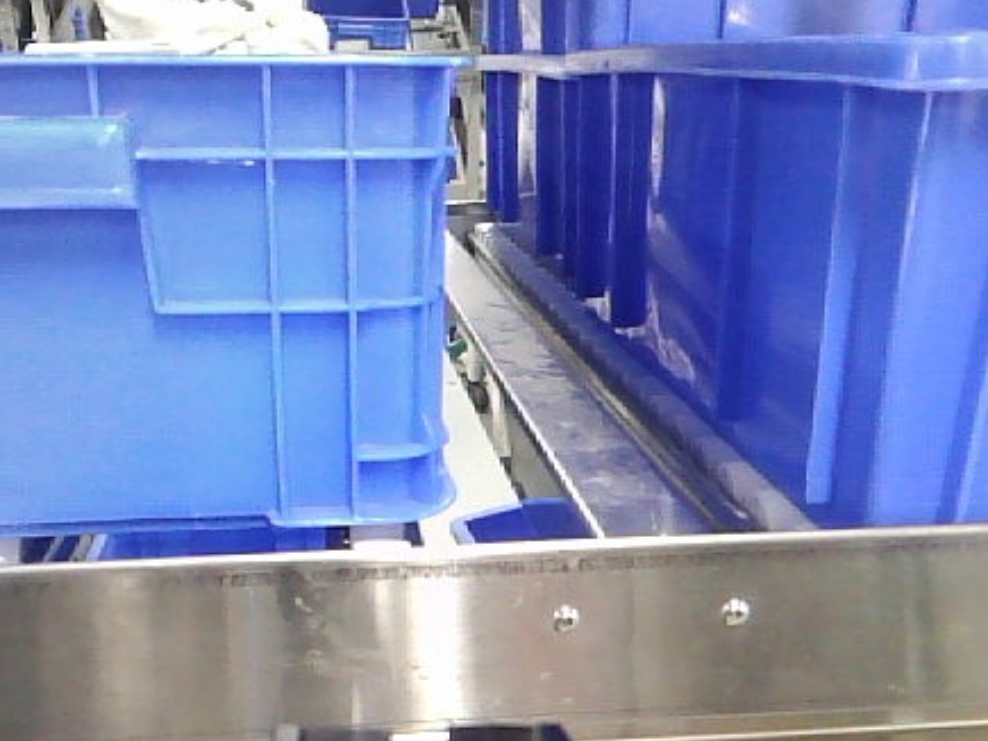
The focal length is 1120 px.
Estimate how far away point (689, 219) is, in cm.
54.2
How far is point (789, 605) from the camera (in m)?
0.372
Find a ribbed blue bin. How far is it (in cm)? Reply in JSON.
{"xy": [71, 282], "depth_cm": 36.5}
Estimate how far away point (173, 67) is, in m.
0.345
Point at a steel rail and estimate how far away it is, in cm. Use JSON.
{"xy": [366, 648], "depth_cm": 36.5}
